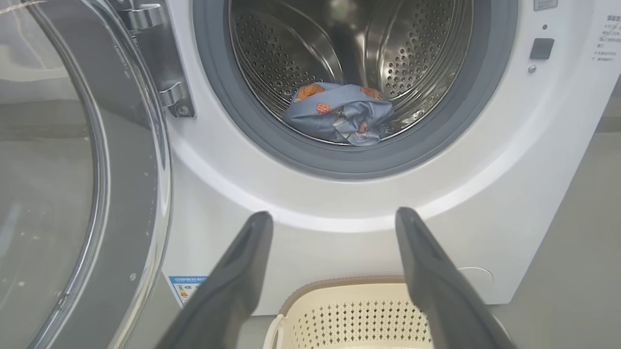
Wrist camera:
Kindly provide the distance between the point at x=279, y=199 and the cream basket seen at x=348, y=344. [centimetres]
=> The actual distance between the point at x=279, y=199 and the cream basket seen at x=348, y=344 is close to 29.4 centimetres.
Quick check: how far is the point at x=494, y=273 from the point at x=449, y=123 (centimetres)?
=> Straight-line distance, the point at x=494, y=273 to the point at x=449, y=123: 28.8 centimetres.
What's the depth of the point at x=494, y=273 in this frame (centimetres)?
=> The z-distance from the camera to the point at x=494, y=273 is 49.1 centimetres.
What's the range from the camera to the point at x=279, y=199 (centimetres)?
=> The distance between the lens and the point at x=279, y=199 is 47.7 centimetres.
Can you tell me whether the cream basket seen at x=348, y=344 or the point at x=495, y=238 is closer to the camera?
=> Looking at the cream basket seen at x=348, y=344 and the point at x=495, y=238, what sits nearer the lens is the point at x=495, y=238.
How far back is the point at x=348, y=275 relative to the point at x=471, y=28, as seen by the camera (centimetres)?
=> With the point at x=471, y=28 set to zero depth, the point at x=348, y=275 sits at 18.2 centimetres.
